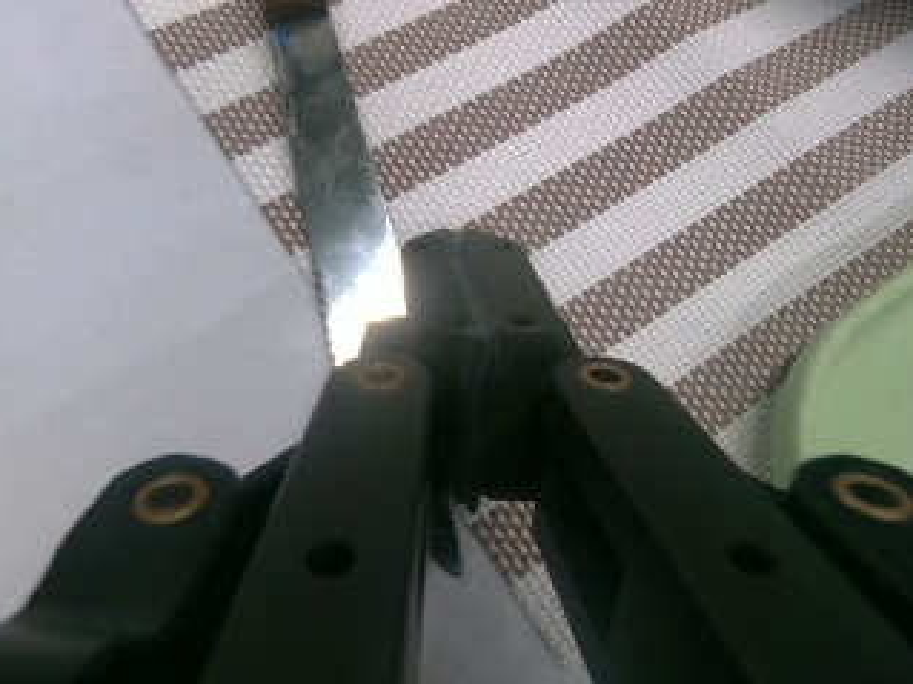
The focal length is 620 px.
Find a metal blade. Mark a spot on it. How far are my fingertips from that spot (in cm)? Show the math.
Where the fingertips would meet: pixel (442, 316), depth ≈ 10.8 cm
Metal blade: pixel (353, 247), depth ≈ 11.4 cm
Ahead = object depth − fingertip depth = 11.4 − 10.8 = 0.6 cm
Right of the fingertips ≈ -1.6 cm
Down from the fingertips ≈ -1.3 cm
Distance = √(ahead² + right² + down²) = √(0.6² + (-1.6)² + (-1.3)²) = 2.1 cm
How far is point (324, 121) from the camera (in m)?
0.120
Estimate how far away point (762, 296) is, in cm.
11.8
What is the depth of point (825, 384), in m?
0.111
